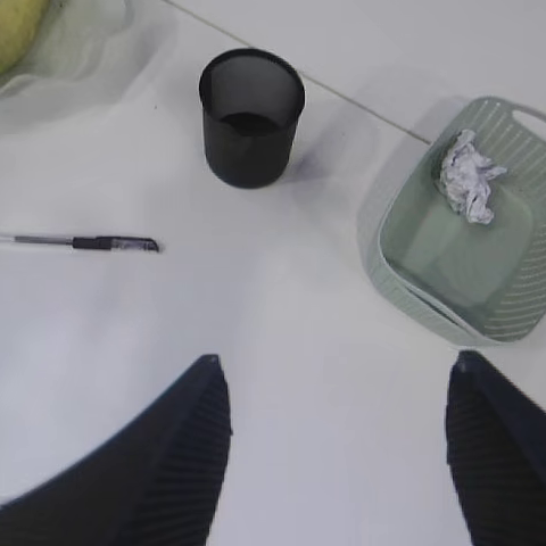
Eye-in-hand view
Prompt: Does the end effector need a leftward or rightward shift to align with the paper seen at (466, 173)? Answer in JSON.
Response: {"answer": "right"}

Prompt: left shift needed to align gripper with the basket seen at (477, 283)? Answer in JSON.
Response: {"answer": false}

